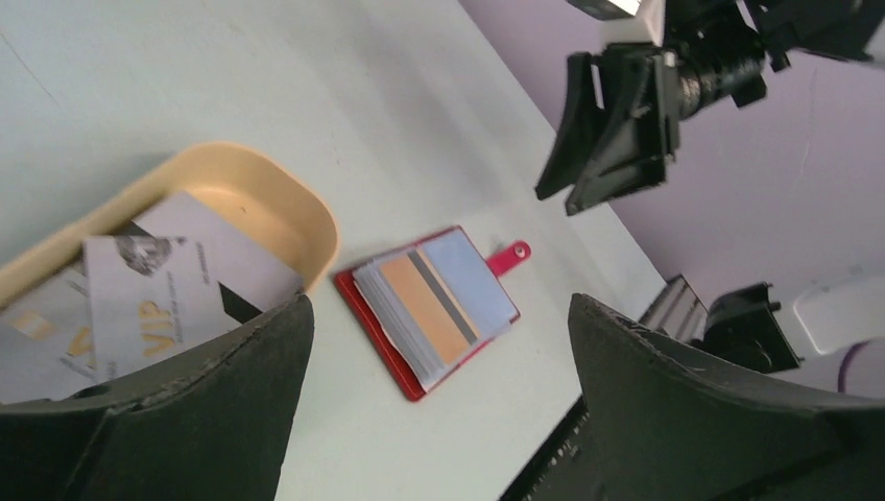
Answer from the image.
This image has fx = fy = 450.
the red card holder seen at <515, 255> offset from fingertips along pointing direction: 8.0 inches
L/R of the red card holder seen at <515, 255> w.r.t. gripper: Right
